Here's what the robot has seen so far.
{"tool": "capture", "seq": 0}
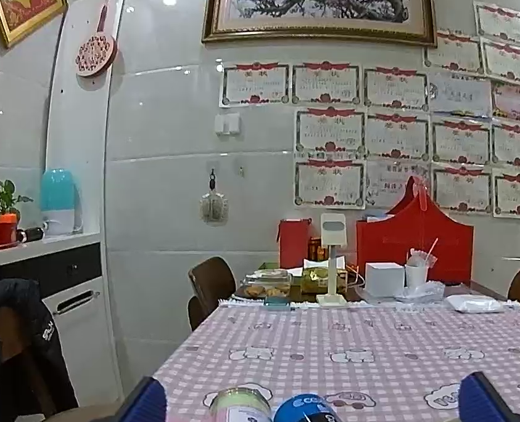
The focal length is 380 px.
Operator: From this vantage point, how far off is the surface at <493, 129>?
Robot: That's 1.37 m.
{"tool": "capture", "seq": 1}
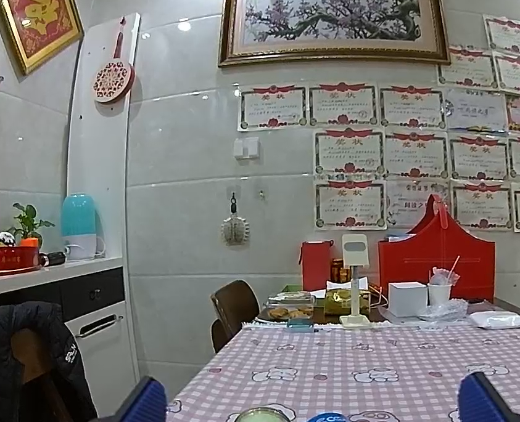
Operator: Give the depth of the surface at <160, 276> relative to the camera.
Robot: That's 1.61 m.
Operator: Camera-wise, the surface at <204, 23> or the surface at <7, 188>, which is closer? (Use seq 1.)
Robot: The surface at <7, 188> is in front.
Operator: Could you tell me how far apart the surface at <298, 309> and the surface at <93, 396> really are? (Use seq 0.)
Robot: About 1.07 m.
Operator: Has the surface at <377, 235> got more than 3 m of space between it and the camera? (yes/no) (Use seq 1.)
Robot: no
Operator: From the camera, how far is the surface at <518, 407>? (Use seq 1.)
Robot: It's about 0.39 m away.
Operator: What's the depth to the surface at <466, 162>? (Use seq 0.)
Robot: Looks like 1.39 m.
